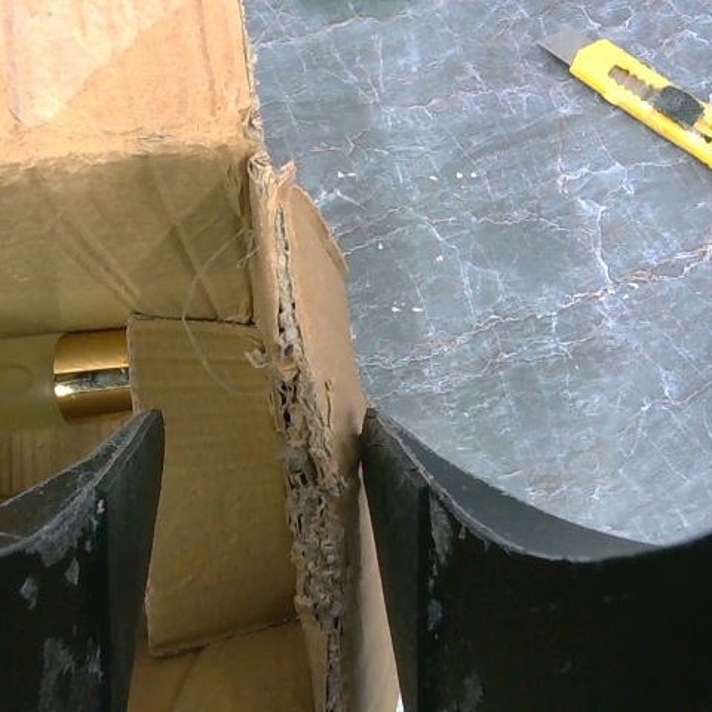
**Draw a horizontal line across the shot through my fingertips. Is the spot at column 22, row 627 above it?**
No.

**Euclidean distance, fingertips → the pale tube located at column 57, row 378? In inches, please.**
I'd put it at 5.5 inches.

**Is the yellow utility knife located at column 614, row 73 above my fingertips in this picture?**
Yes.

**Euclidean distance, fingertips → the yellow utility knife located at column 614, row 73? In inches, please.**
I'd put it at 11.0 inches.

